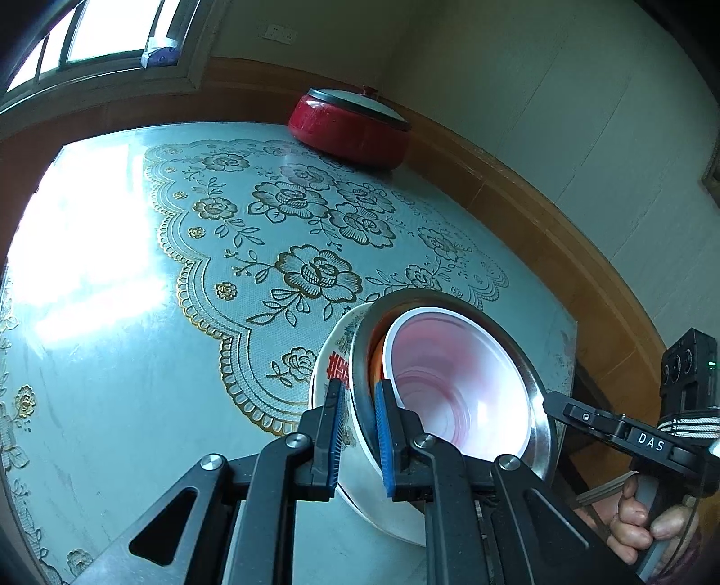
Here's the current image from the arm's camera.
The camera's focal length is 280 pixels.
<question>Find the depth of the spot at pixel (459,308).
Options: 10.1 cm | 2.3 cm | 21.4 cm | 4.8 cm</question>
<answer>21.4 cm</answer>
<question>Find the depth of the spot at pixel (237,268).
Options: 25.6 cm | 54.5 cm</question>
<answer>25.6 cm</answer>
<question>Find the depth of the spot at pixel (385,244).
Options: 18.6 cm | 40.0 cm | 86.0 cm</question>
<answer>40.0 cm</answer>
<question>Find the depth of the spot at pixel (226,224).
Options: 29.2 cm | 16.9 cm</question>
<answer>29.2 cm</answer>
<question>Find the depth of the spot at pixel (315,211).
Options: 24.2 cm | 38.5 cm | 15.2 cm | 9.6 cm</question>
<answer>38.5 cm</answer>
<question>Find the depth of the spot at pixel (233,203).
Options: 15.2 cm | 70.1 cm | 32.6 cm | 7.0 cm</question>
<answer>32.6 cm</answer>
